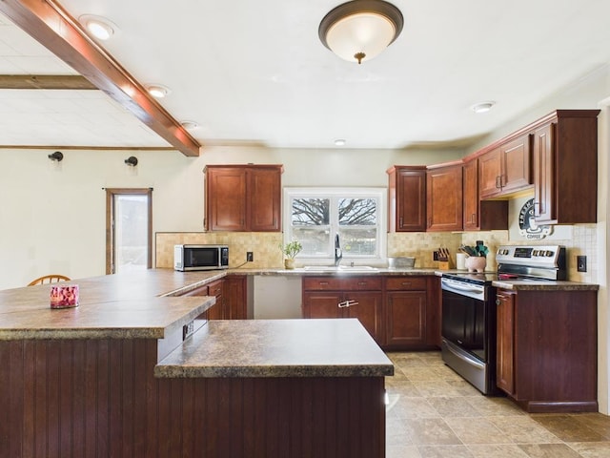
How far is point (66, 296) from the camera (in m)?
1.491
